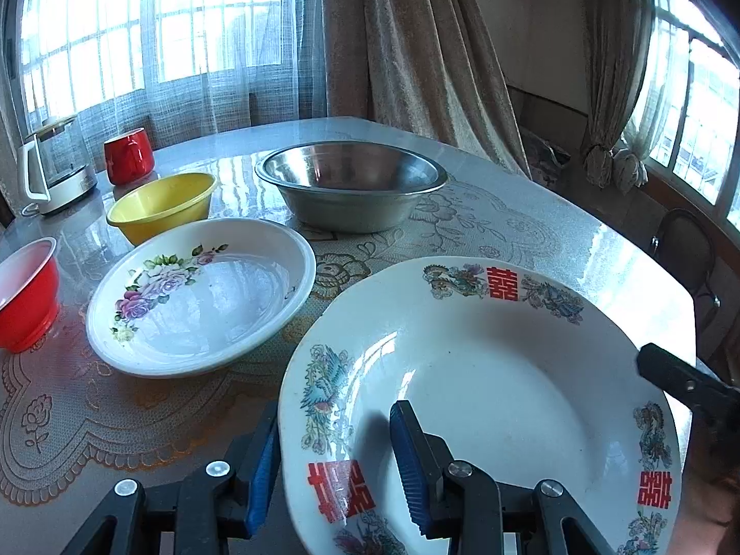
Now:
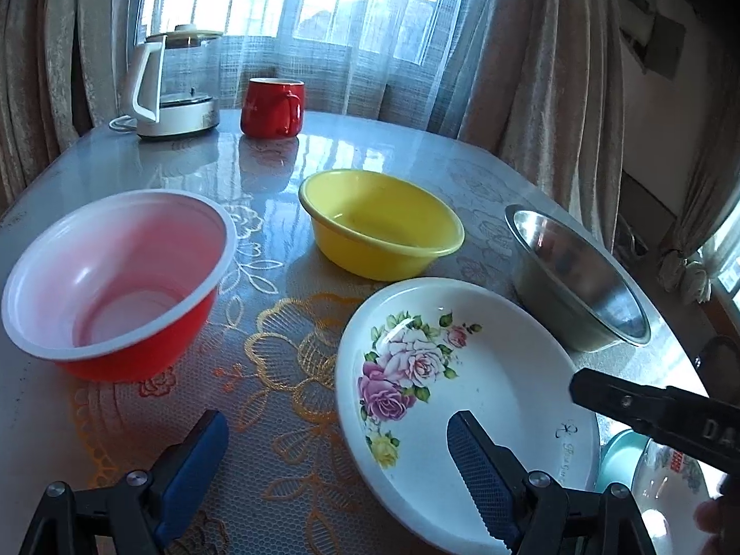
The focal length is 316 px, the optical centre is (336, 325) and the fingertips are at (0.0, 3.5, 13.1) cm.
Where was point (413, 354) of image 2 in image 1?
[165, 279]
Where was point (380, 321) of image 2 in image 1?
[137, 265]
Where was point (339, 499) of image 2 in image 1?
[105, 370]
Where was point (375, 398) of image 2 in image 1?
[130, 309]
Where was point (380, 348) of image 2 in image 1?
[141, 282]
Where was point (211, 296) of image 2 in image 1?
[43, 281]
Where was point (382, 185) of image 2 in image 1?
[175, 183]
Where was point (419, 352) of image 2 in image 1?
[170, 276]
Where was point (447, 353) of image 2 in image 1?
[192, 271]
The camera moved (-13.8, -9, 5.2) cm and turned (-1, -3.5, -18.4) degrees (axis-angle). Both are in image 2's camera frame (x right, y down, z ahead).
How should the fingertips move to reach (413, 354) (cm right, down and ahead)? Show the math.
Match in image 1: (165, 279)
Lens distortion: too large to triangulate
Depth by eye: about 16.2 cm
Right of the camera = (x - centre x) * depth / focal length = (413 - 336) * 16.2 / 316 = 3.9 cm
Down from the camera = (y - centre y) * depth / focal length = (354 - 325) * 16.2 / 316 = 1.5 cm
From the fingertips = (right, down, depth) - fingertips = (3.9, 1.5, 16.2) - (0.0, 3.5, 13.1) = (3.9, -2.0, 3.1) cm
Between the fingers? no
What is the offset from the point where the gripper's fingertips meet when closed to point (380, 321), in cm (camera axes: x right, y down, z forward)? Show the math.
Match in image 1: (137, 265)
Lens distortion: too large to triangulate
Depth by eye: about 15.4 cm
Right of the camera = (x - centre x) * depth / focal length = (380 - 336) * 15.4 / 316 = 2.1 cm
Down from the camera = (y - centre y) * depth / focal length = (321 - 325) * 15.4 / 316 = -0.2 cm
From the fingertips = (right, down, depth) - fingertips = (2.1, -0.2, 15.4) - (0.0, 3.5, 13.1) = (2.1, -3.7, 2.3) cm
Between the fingers? no
